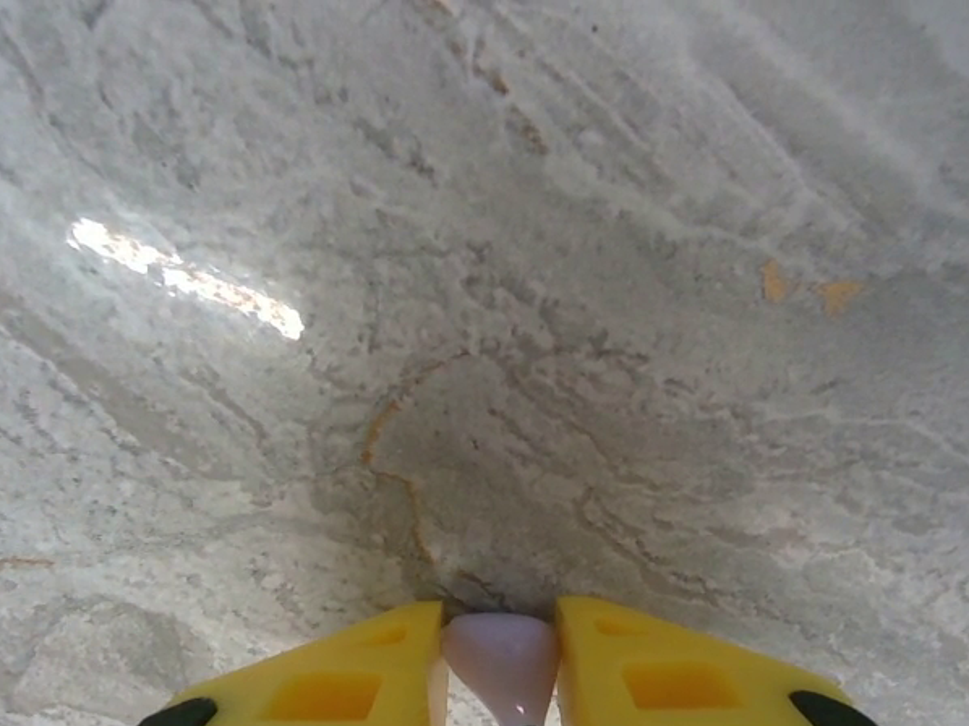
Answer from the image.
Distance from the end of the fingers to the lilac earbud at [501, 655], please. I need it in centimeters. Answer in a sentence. The lilac earbud at [501, 655] is 1.0 centimeters away.
